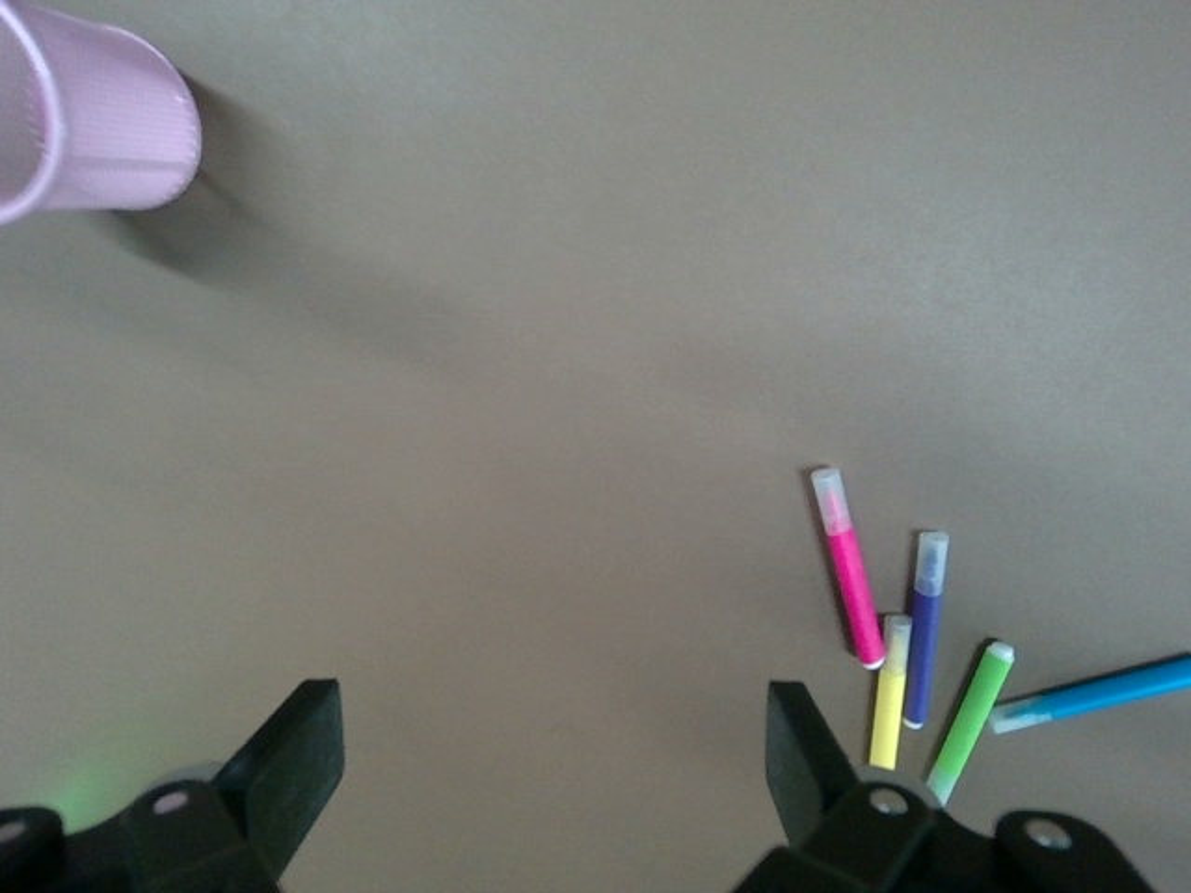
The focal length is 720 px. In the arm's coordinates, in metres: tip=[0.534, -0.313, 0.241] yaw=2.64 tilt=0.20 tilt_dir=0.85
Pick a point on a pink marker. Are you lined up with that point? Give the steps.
Pink marker: pixel (849, 566)
Going straight down, the gripper lands at: (600, 440)
Gap right in the picture ≈ 0.140 m
Gap up in the picture ≈ -0.074 m
Picture right, in the arm's axes = (cos(yaw), sin(yaw)) = (cos(2.64), sin(2.64)) = (-0.877, 0.481)
Picture up, in the arm's axes = (-sin(yaw), cos(yaw)) = (-0.481, -0.877)
Move = gap right × picture right + gap up × picture up = 0.140 × (-0.877, 0.481) + (-0.074) × (-0.481, -0.877) = (-0.087, 0.132) m
Goal = tip + move = (0.534, -0.313) + (-0.087, 0.132) = (0.447, -0.181) m
Length of the move = √((-0.087)² + 0.132²) = 0.158 m
Lined up (within 0.02 m)? 0.158 ≥ 0.02, so no
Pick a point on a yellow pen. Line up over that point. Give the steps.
Yellow pen: pixel (892, 693)
Going straight down, the gripper lands at: (600, 440)
Gap right in the picture ≈ 0.175 m
Gap up in the picture ≈ -0.164 m
Picture right, in the arm's axes = (cos(yaw), sin(yaw)) = (cos(2.64), sin(2.64)) = (-0.877, 0.481)
Picture up, in the arm's axes = (-sin(yaw), cos(yaw)) = (-0.481, -0.877)
Move = gap right × picture right + gap up × picture up = 0.175 × (-0.877, 0.481) + (-0.164) × (-0.481, -0.877) = (-0.075, 0.228) m
Goal = tip + move = (0.534, -0.313) + (-0.075, 0.228) = (0.459, -0.085) m
Length of the move = √((-0.075)² + 0.228²) = 0.240 m
Lined up before the move (within 0.02 m)? 0.240 ≥ 0.02, so no
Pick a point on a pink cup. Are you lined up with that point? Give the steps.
Pink cup: pixel (84, 129)
Going straight down, the gripper lands at: (600, 440)
Gap right in the picture ≈ -0.191 m
Gap up in the picture ≈ 0.153 m
Picture right, in the arm's axes = (cos(yaw), sin(yaw)) = (cos(2.64), sin(2.64)) = (-0.877, 0.481)
Picture up, in the arm's axes = (-sin(yaw), cos(yaw)) = (-0.481, -0.877)
Move = gap right × picture right + gap up × picture up = -0.191 × (-0.877, 0.481) + 0.153 × (-0.481, -0.877) = (0.094, -0.226) m
Goal = tip + move = (0.534, -0.313) + (0.094, -0.226) = (0.628, -0.539) m
Length of the move = √(0.094² + (-0.226)²) = 0.245 m
Lined up (within 0.02 m)? 0.245 ≥ 0.02, so no
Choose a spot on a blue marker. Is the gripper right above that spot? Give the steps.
Blue marker: pixel (1093, 693)
Going straight down, the gripper lands at: (600, 440)
Gap right in the picture ≈ 0.298 m
Gap up in the picture ≈ -0.165 m
Picture right, in the arm's axes = (cos(yaw), sin(yaw)) = (cos(2.64), sin(2.64)) = (-0.877, 0.481)
Picture up, in the arm's axes = (-sin(yaw), cos(yaw)) = (-0.481, -0.877)
Move = gap right × picture right + gap up × picture up = 0.298 × (-0.877, 0.481) + (-0.165) × (-0.481, -0.877) = (-0.182, 0.288) m
Goal = tip + move = (0.534, -0.313) + (-0.182, 0.288) = (0.352, -0.025) m
Length of the move = √((-0.182)² + 0.288²) = 0.341 m
Lined up (within 0.02 m)? 0.341 ≥ 0.02, so no
